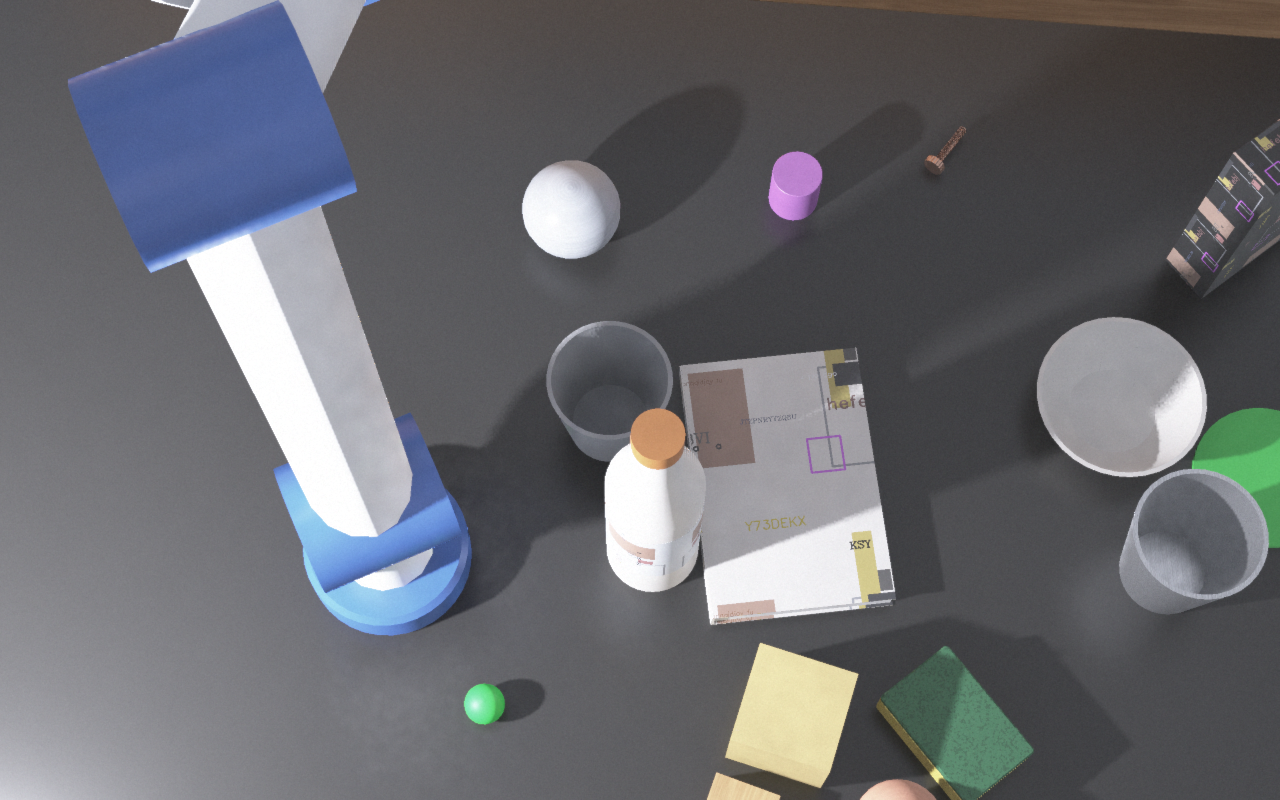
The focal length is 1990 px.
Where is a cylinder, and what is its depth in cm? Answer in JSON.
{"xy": [795, 185], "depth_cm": 135.6}
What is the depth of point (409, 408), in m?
1.341
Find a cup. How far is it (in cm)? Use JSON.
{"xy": [607, 384], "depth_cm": 134.2}
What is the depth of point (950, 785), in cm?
123.2
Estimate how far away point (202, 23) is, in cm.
78.6
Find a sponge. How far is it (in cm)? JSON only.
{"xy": [954, 727], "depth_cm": 124.0}
